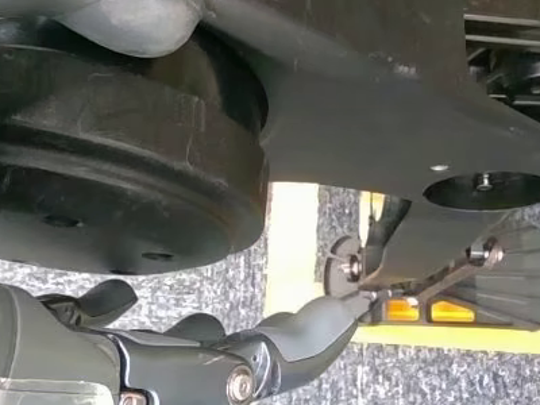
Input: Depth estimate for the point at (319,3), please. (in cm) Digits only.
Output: 13.1
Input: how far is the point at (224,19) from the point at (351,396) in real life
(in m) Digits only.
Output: 0.521
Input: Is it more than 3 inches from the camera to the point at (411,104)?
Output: yes
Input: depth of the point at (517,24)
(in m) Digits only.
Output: 0.180
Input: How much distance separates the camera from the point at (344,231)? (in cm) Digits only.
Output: 63.0
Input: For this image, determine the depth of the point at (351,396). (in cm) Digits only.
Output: 58.1
